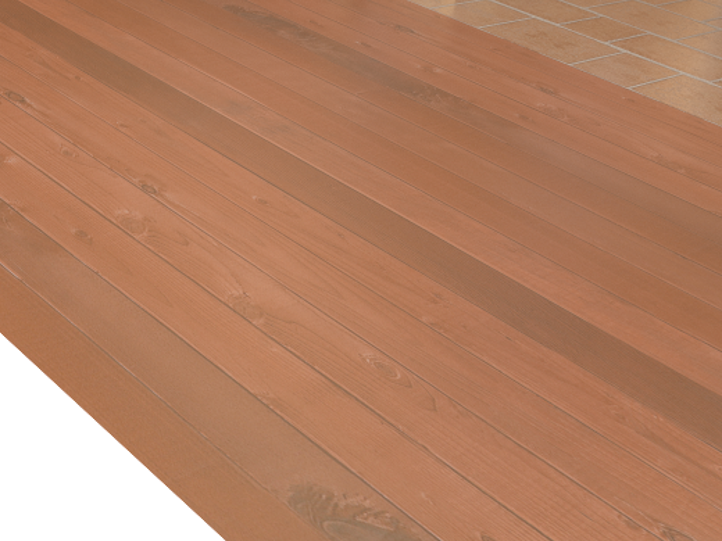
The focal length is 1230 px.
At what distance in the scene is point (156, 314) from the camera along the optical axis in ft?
9.96

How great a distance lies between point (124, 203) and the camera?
3.54 metres

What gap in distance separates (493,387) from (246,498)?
75 cm

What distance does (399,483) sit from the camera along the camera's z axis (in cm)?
260

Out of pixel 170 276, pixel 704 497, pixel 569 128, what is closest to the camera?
pixel 704 497

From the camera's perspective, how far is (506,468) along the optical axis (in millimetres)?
2698

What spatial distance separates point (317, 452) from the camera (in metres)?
2.65

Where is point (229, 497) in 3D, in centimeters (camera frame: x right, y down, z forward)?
(-26, 45, 248)

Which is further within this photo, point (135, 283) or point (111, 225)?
point (111, 225)

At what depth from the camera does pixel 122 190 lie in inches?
142

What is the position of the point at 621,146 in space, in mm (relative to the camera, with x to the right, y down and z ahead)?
(939, -451, 4483)

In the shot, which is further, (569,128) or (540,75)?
(540,75)

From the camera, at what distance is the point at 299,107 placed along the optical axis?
439cm

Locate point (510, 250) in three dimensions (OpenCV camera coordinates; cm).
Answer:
(43, -6, 362)

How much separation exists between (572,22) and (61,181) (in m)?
3.06

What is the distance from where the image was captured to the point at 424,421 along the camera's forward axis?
281 cm

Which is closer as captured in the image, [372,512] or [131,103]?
[372,512]

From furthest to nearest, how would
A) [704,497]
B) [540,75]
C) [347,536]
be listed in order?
[540,75] → [704,497] → [347,536]

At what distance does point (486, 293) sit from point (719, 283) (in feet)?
2.42

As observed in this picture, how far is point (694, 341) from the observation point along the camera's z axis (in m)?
3.30

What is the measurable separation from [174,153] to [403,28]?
1837 mm

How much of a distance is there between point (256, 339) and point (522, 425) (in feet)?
2.18

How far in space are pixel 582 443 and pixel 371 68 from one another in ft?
7.90
